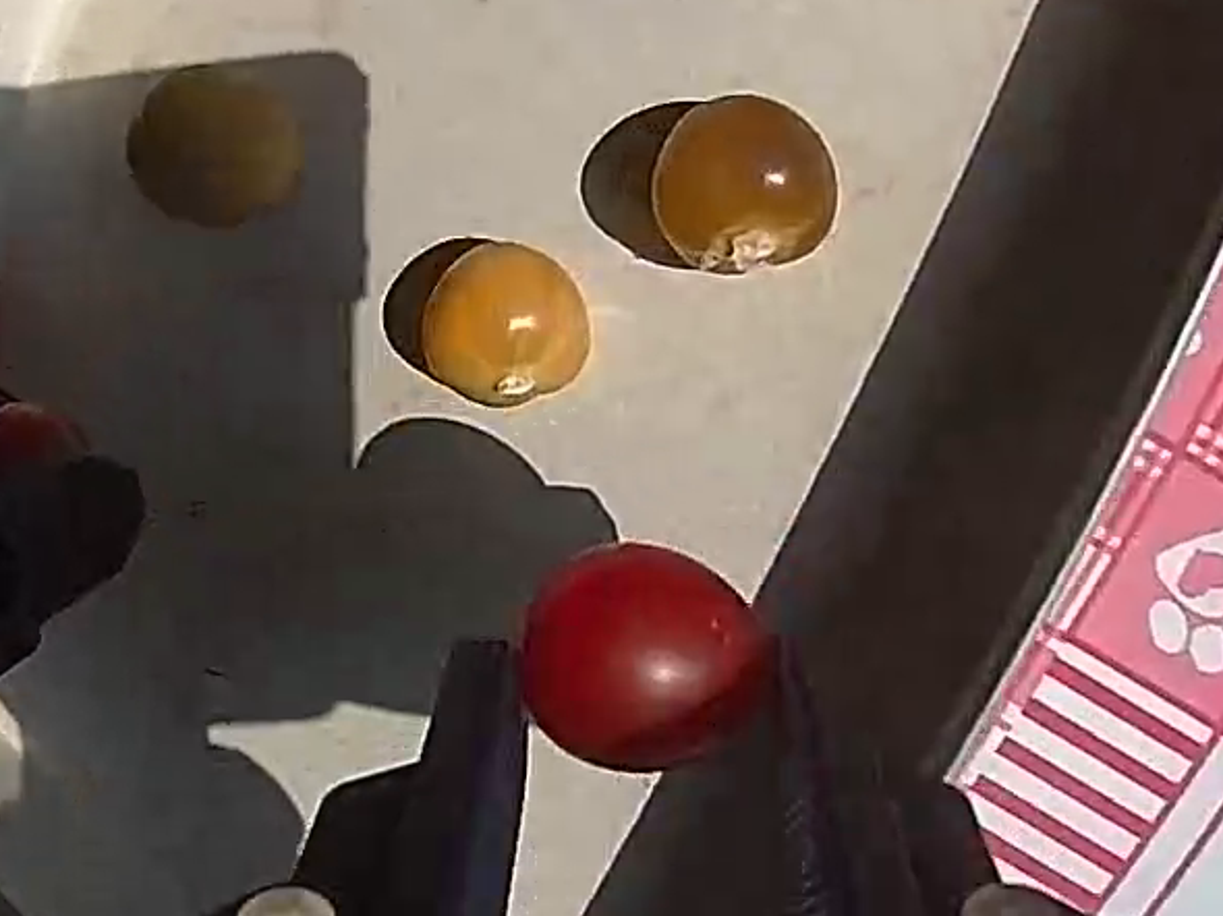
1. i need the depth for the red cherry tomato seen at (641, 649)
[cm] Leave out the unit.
11.4
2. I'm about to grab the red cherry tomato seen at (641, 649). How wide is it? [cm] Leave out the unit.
2.2
